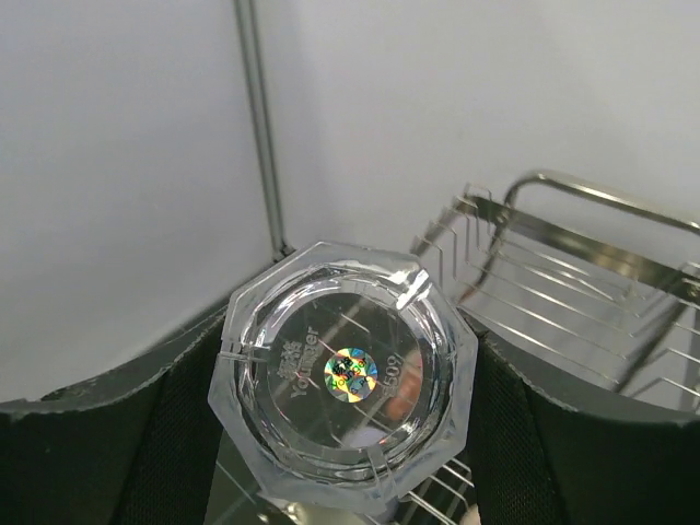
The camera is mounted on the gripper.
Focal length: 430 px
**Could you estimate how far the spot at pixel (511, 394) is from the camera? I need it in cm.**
9 centimeters.

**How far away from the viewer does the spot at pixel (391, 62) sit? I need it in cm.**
57 centimeters.

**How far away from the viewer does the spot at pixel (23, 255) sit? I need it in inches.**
23 inches.

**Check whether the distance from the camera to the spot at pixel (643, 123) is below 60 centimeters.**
Yes.

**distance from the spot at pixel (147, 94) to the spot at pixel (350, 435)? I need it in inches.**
26 inches.

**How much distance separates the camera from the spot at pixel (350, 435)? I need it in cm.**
11 centimeters.

